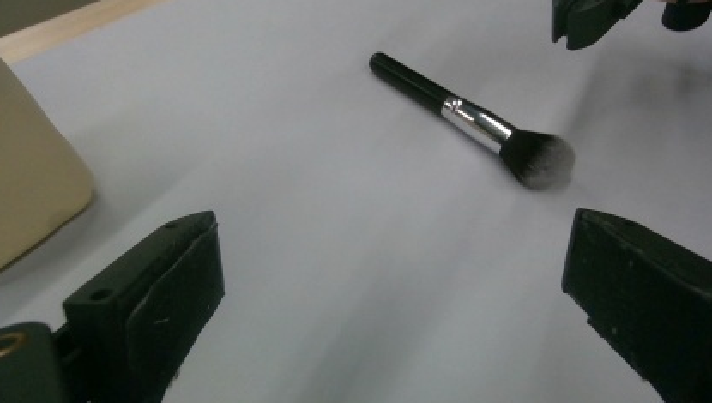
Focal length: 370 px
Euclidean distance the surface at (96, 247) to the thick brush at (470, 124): 23 centimetres
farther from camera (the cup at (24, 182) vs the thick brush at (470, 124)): the thick brush
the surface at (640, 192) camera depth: 22 centimetres
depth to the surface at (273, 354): 16 centimetres
